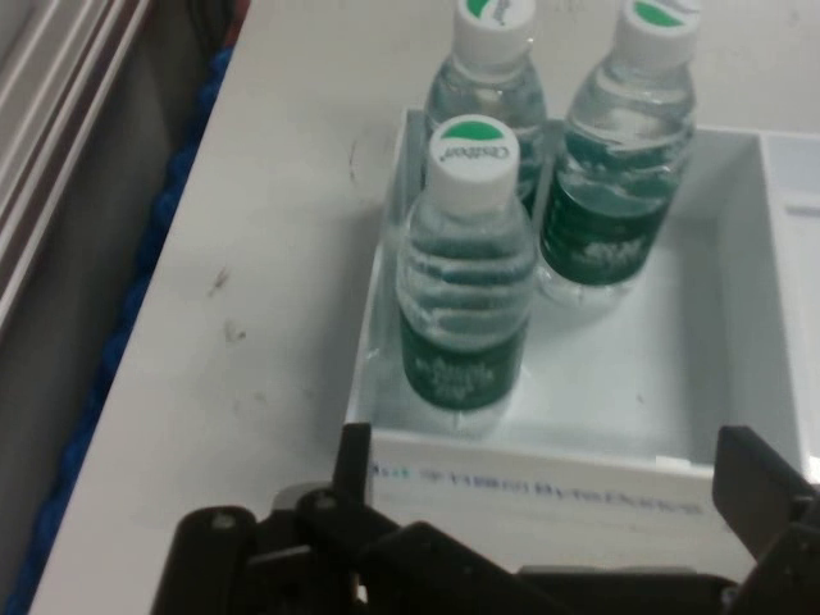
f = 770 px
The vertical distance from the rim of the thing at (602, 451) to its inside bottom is 7.5 cm.
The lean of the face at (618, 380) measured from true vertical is 90°.
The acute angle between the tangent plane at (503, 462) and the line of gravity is 2°.
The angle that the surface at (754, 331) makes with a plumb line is 1°.
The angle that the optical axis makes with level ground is 58°.
